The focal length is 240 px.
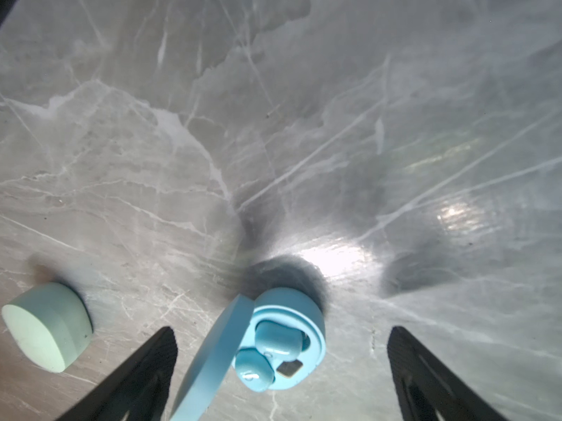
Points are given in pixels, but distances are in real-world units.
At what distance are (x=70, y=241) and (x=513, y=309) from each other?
0.754 feet

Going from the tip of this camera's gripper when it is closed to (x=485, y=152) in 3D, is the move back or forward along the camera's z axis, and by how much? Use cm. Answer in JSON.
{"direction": "back", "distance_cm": 1.9}

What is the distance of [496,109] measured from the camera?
7.2cm

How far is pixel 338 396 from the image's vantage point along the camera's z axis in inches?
5.74

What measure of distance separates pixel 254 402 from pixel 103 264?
13.4 cm

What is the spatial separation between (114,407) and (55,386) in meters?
0.287

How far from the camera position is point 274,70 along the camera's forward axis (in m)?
0.082

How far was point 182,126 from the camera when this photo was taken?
0.098 meters

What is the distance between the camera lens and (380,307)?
112 mm

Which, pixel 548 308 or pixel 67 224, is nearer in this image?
pixel 548 308

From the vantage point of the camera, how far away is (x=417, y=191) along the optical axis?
87 millimetres

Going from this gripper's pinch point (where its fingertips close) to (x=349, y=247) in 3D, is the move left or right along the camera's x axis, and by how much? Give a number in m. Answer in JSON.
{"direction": "right", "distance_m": 0.030}

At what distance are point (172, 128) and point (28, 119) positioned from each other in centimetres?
8.1

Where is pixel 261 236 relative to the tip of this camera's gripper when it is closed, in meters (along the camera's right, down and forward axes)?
(-0.008, -0.036, 0.016)

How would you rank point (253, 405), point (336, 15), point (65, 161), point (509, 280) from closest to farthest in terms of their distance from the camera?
point (336, 15), point (509, 280), point (65, 161), point (253, 405)

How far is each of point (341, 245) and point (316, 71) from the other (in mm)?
65

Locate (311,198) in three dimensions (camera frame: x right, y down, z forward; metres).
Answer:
(0.013, -0.005, 0.098)

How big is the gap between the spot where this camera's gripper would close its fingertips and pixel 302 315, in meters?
0.014

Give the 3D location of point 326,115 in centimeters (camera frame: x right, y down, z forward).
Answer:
(1.6, -3.2, 8.4)

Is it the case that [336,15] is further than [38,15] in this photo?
No

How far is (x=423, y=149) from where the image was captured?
81mm

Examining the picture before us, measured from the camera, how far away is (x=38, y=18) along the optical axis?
3.69 inches

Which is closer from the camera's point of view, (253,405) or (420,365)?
(420,365)

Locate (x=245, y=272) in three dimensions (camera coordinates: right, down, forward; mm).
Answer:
(-18, 30, 123)

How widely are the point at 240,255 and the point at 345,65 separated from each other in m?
0.088

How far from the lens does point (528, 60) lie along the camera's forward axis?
6.5 centimetres

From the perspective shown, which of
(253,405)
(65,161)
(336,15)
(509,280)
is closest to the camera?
(336,15)
